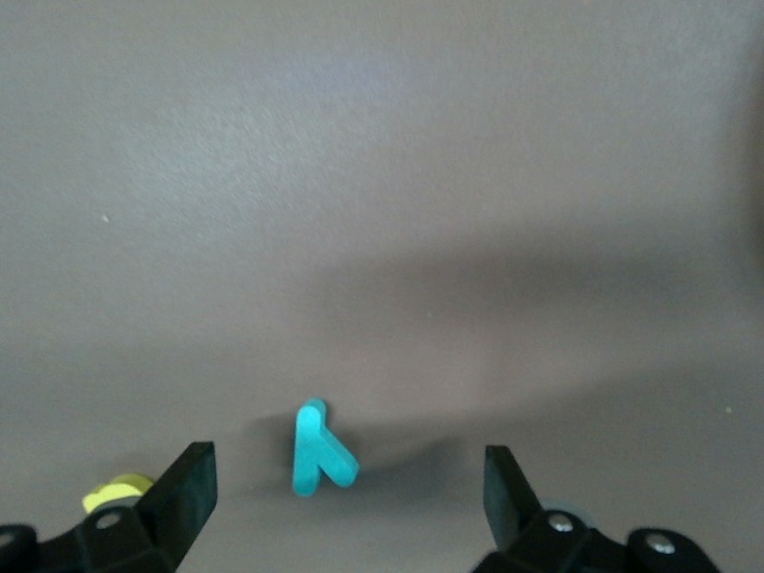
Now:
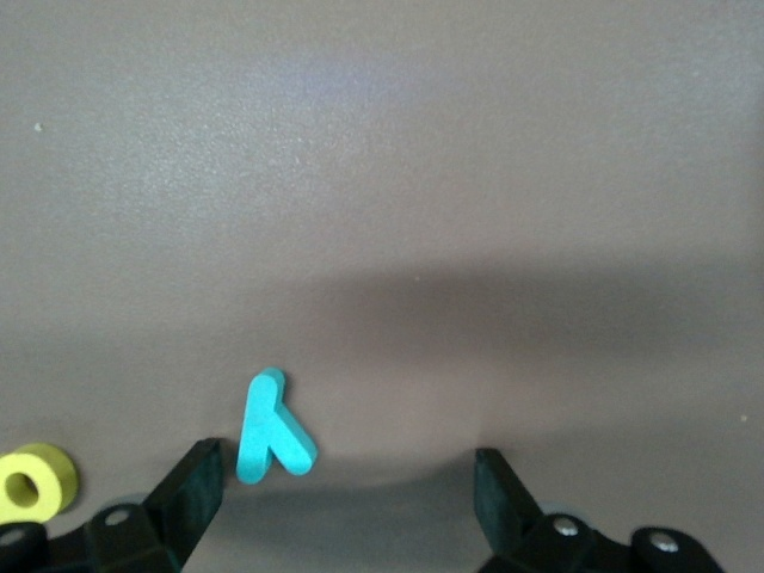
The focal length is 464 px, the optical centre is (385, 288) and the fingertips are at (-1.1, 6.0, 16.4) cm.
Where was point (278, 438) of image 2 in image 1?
[325, 457]
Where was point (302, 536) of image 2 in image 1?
[353, 536]
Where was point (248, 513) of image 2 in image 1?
[307, 521]
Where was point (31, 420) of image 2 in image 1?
[121, 451]
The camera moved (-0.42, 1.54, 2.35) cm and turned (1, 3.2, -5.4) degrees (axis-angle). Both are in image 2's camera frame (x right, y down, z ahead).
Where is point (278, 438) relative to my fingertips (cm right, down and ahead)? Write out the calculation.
Same point in image 1: (325, 457)
Lens distortion: small
With the camera's turn undone = (325, 457) rotated by (-1, -3.2, 5.4) degrees = (282, 460)
Parallax in y = 460 - 438 = 22 px
Pixels from centre = 460 - 288 = 172 px
Depth = (focal length * move down - pixels from centre * move ahead) / parallax = (464 * 1.54 - 172 * 2.35) / 22 = (714.56 - 404.2) / 22 = 310.36 / 22 = 14.1 cm
Right of the camera = (x - centre x) * depth / focal length = (278 - 385) * 14.1 / 464 = -3.3 cm
Down from the camera = (y - centre y) * depth / focal length = (438 - 288) * 14.1 / 464 = 4.6 cm
Offset = (right, down, depth) - fingertips = (-3.3, 4.6, 14.1) - (-1.1, 6.0, 16.4) = (-2.2, -1.4, -2.3) cm
Between the fingers? maybe
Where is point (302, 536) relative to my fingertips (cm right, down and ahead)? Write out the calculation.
Same point in image 1: (353, 536)
Lens distortion: small
With the camera's turn undone = (353, 536) rotated by (-1, -3.2, 5.4) degrees = (302, 543)
Parallax in y = 543 - 536 = 7 px, too small to triangulate
Estimated depth ≈ 14.9 cm
Right of the camera = (x - centre x) * depth / focal length = (302 - 385) * 14.9 / 464 = -2.7 cm
Down from the camera = (y - centre y) * depth / focal length = (536 - 288) * 14.9 / 464 = 8.0 cm
Offset = (right, down, depth) - fingertips = (-2.7, 8.0, 14.9) - (-1.1, 6.0, 16.4) = (-1.6, 2.0, -1.5) cm
Between the fingers? no
